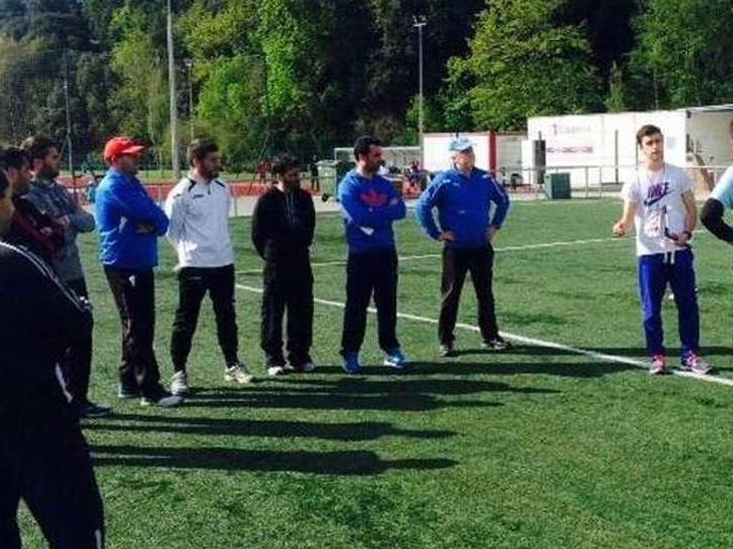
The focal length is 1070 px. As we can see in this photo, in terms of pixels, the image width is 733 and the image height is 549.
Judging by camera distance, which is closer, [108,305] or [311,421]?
[311,421]

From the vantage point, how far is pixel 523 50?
60.0 meters

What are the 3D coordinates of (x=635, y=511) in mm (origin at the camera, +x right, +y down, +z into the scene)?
(1340, 1182, 5253)

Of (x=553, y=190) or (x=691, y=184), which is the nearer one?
(x=691, y=184)

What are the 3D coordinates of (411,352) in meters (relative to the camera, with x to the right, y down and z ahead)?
(0.41, 0.71, 9.73)

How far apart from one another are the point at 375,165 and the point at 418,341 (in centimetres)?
212

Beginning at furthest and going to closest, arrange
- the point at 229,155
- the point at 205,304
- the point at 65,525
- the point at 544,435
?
the point at 229,155 → the point at 205,304 → the point at 544,435 → the point at 65,525

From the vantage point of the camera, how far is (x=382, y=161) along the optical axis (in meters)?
9.09

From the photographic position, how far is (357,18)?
76563 millimetres

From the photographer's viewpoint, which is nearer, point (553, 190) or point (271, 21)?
point (553, 190)

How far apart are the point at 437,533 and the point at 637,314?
6.76 metres

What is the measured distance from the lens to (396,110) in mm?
74736

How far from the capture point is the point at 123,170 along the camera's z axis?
7859 millimetres

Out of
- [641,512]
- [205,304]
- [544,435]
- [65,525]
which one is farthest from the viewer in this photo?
[205,304]

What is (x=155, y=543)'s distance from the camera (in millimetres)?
5170

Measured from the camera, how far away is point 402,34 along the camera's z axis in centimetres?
7215

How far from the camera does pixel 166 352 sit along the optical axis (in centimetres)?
1034

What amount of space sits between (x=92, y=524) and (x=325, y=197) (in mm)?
34954

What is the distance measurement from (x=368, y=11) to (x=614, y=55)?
1833 cm

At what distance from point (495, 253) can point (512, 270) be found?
253 centimetres

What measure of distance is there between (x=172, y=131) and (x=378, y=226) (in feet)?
117

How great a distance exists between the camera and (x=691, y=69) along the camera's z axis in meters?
59.4

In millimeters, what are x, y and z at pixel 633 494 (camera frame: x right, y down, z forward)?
(1394, 1151, 5508)
